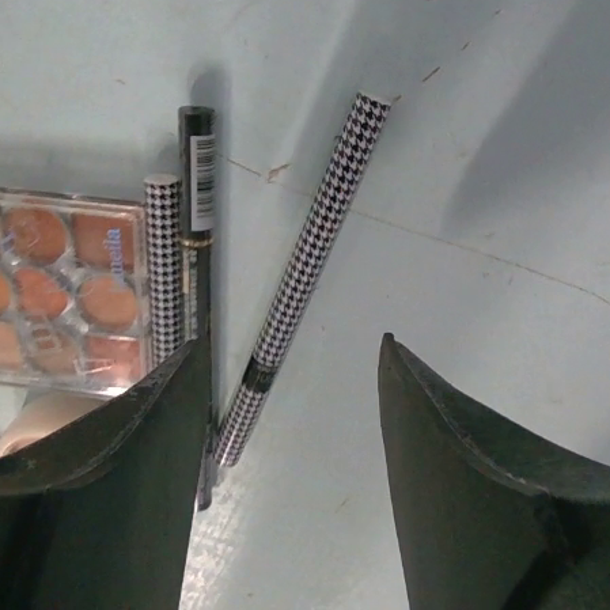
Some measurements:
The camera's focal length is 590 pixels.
Which side edge of the image, right or left, would the eyeshadow palette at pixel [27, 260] reach if pushed sideways along the longest route out?
right
If the eyeshadow palette slid a bit leftward in the camera's view, would the room between it and the gripper become smaller or larger?
larger
